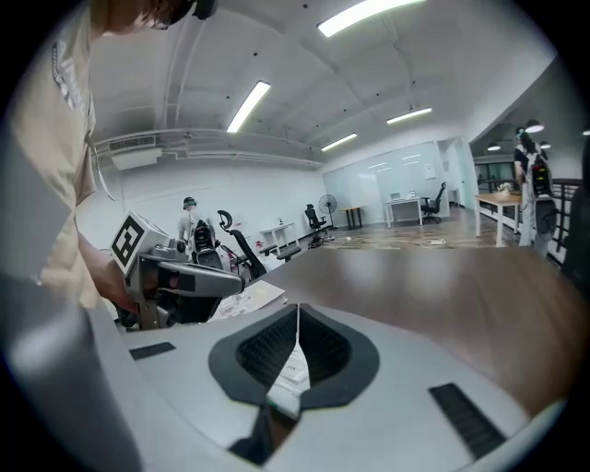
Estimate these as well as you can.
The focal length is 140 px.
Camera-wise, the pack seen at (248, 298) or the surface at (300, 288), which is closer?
The pack seen at (248, 298).
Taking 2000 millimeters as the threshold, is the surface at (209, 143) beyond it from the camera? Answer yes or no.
Yes.
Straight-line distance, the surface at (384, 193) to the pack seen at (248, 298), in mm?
~4939 millimeters.
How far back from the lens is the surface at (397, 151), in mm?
~3372 millimeters.
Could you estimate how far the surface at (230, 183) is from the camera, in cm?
~319.8 centimeters.
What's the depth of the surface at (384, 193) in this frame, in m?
~4.034 meters.
